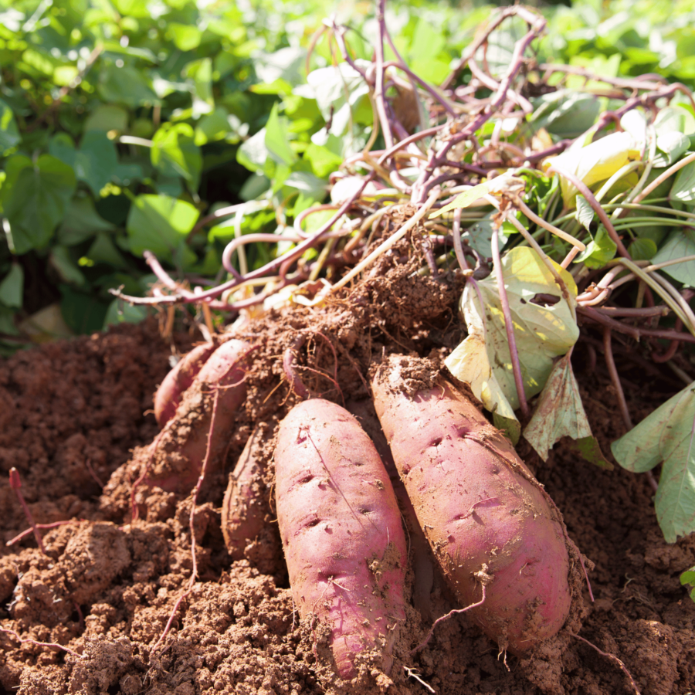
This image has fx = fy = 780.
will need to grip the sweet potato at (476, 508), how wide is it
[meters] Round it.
0.07m

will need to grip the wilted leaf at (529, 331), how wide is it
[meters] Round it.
0.07m

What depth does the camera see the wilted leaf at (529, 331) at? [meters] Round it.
0.49m

